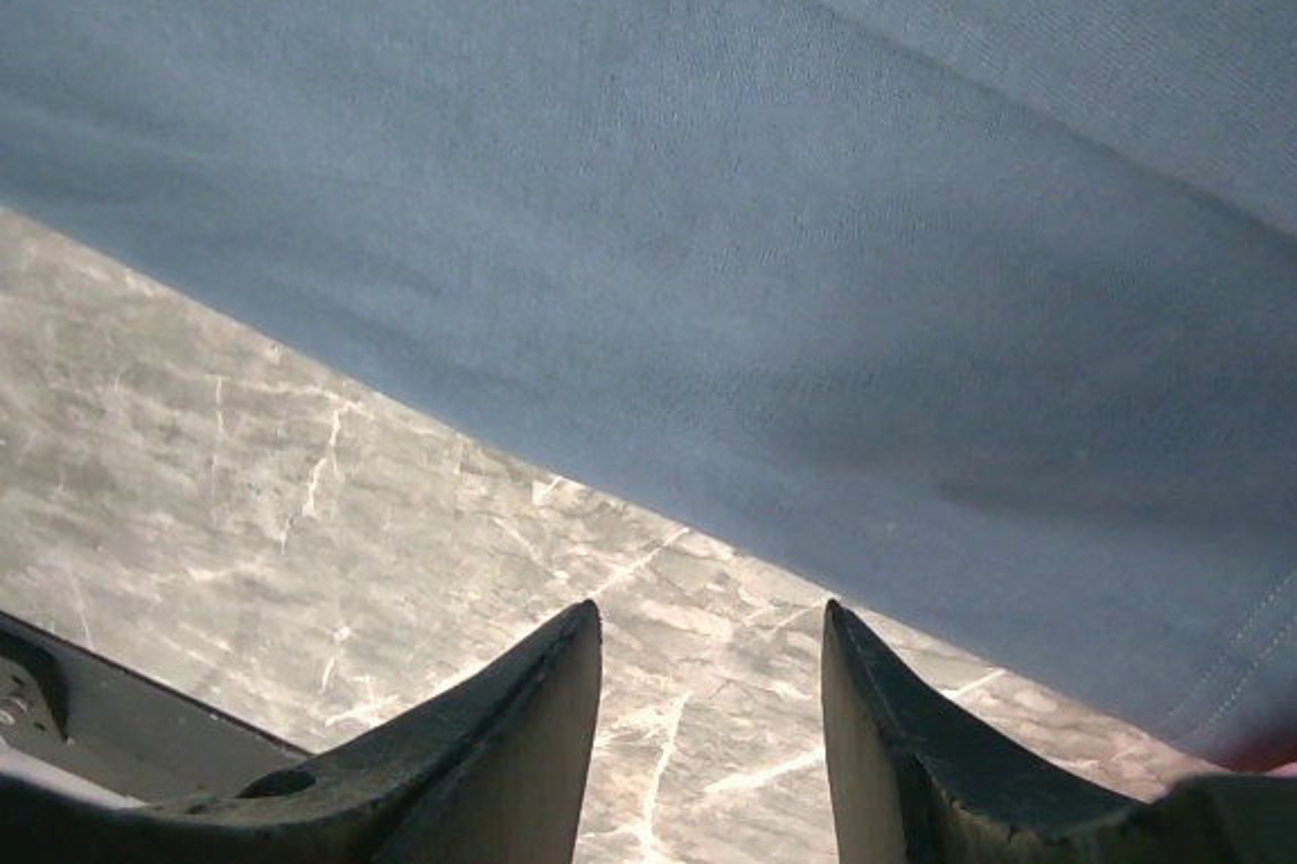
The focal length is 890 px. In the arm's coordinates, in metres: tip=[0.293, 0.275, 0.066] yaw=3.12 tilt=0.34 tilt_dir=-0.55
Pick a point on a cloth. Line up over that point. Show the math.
Cloth: at (1004, 305)
Going straight down, the gripper lands at: (779, 469)
Gap right in the image ≈ 0.037 m
Gap up in the image ≈ 0.041 m
Image right, in the arm's axes = (cos(yaw), sin(yaw)) = (cos(3.12), sin(3.12)) = (-1.000, 0.022)
Image up, in the arm's axes = (-sin(yaw), cos(yaw)) = (-0.022, -1.000)
Move = gap right * image right + gap up * image up = 0.037 * (-1.000, 0.022) + 0.041 * (-0.022, -1.000) = (-0.038, -0.040) m
Goal = tip + move = (0.293, 0.275) + (-0.038, -0.040) = (0.255, 0.235) m
Length of the move = sqrt((-0.038)^2 + (-0.040)^2) = 0.055 m
Lined up before moving (within 0.02 m)? 0.055 >= 0.02, so no
